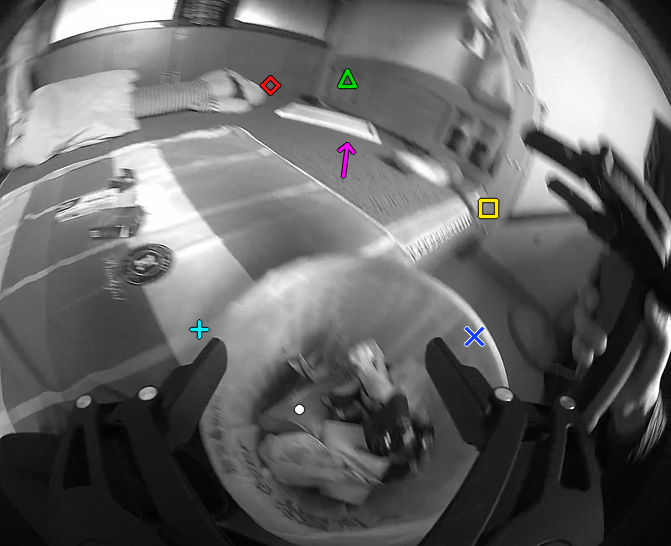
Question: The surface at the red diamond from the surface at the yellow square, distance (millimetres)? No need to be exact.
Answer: 1513 millimetres

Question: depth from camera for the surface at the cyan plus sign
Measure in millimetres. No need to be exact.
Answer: 247 millimetres

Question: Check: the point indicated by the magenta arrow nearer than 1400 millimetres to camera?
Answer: Yes

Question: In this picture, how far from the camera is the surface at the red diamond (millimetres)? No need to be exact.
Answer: 1370 millimetres

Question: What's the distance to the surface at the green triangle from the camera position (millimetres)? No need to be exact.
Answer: 1397 millimetres

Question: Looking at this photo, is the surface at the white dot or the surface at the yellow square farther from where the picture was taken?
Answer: The surface at the yellow square

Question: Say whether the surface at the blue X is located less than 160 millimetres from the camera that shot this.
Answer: No

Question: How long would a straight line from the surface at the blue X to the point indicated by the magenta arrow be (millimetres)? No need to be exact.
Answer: 876 millimetres

